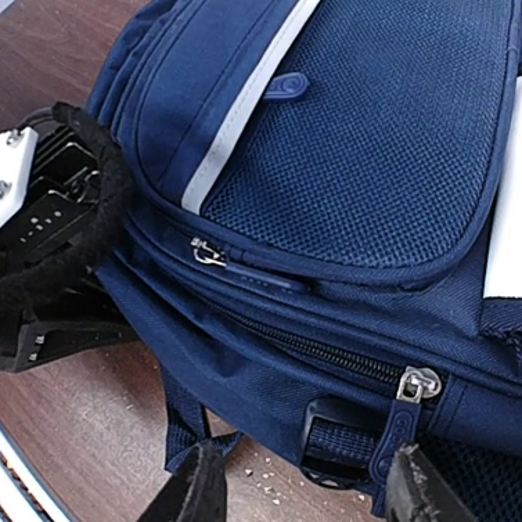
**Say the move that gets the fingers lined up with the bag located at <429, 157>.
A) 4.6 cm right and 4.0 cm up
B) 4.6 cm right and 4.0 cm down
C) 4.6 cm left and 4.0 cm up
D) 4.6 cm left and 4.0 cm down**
A

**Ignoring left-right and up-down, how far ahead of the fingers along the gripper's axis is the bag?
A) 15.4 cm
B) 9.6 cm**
B

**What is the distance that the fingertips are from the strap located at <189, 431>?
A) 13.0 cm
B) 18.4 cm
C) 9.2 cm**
B

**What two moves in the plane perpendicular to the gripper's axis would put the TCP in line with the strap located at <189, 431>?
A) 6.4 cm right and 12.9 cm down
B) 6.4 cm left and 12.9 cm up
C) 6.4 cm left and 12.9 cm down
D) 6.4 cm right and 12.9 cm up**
C

